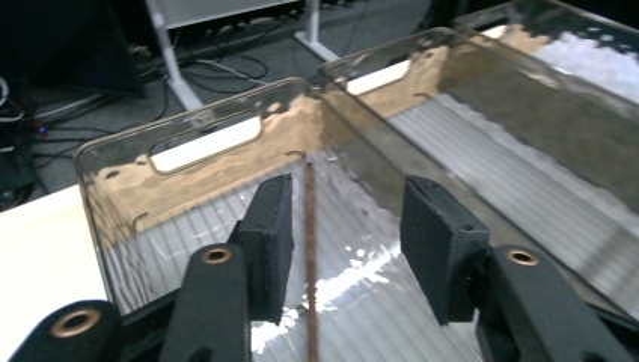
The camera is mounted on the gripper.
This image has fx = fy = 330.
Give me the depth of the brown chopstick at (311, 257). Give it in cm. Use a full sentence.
The range from the camera to the brown chopstick at (311, 257) is 22.5 cm.
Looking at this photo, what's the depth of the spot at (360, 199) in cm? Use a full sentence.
The spot at (360, 199) appears at a camera distance of 24.0 cm.
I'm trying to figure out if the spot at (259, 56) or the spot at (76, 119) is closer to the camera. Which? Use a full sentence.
Out of the spot at (259, 56) and the spot at (76, 119), closest to the camera is the spot at (76, 119).
